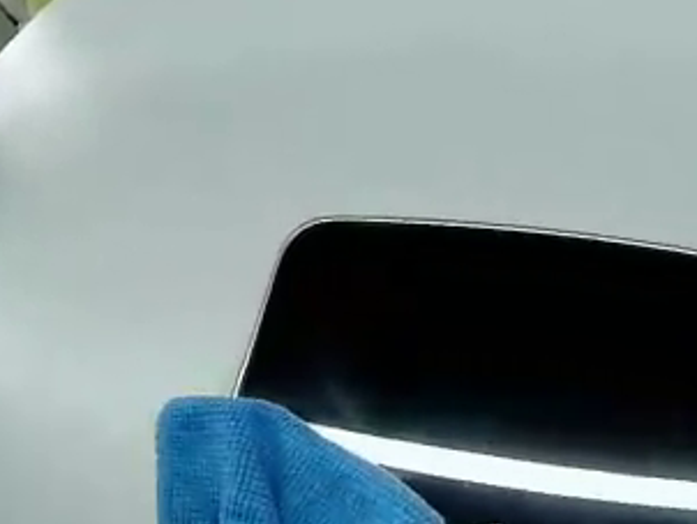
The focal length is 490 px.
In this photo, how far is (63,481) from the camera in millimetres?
150

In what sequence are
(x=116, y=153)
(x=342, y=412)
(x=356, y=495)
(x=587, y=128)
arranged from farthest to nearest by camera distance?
(x=116, y=153) → (x=587, y=128) → (x=342, y=412) → (x=356, y=495)

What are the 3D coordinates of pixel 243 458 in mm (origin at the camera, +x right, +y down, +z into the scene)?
(-26, 50, 116)

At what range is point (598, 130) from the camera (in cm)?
19.2

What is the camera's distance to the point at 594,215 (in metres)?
0.168

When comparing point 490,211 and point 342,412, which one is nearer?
point 342,412

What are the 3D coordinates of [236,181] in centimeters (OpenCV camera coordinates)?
(-5.0, -3.8, 21.8)

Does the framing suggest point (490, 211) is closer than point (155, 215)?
Yes

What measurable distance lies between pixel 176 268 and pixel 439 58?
171 millimetres

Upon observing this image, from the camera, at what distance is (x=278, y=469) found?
0.115m

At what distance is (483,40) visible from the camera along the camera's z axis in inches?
9.55

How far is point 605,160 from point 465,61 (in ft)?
0.298

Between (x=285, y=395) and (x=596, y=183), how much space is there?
0.476 feet

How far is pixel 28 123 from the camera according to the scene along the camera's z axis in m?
0.338

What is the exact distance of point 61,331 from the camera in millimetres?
193

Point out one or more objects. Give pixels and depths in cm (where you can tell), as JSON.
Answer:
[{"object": "mirror", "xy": [594, 398]}, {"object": "white round table", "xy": [227, 98], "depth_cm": 26.2}]

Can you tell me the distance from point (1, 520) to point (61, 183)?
0.671ft

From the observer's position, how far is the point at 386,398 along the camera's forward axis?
0.471 feet
